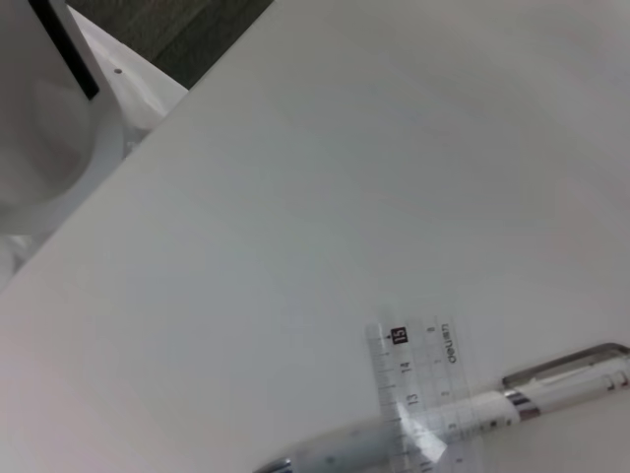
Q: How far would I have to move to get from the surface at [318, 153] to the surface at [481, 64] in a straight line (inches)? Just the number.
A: 3.0
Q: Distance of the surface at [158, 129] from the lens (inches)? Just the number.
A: 8.8
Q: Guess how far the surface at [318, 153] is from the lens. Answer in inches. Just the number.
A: 8.7
